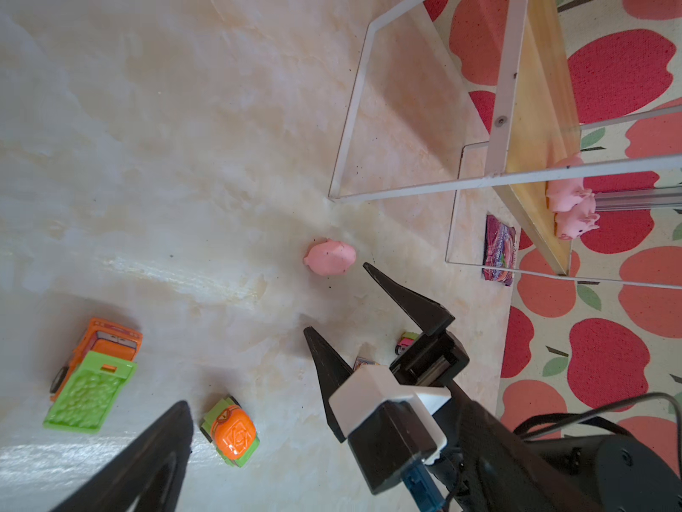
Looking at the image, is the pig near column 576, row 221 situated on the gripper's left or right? Right.
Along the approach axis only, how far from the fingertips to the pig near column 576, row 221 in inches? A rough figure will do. About 8 inches.
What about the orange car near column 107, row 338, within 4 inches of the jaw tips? No.
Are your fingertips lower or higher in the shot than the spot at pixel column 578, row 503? In the shot, the fingertips appear higher than the spot at pixel column 578, row 503.
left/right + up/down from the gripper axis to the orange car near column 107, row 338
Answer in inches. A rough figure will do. Left by 5 inches; down by 1 inch.
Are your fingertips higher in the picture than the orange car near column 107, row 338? No.
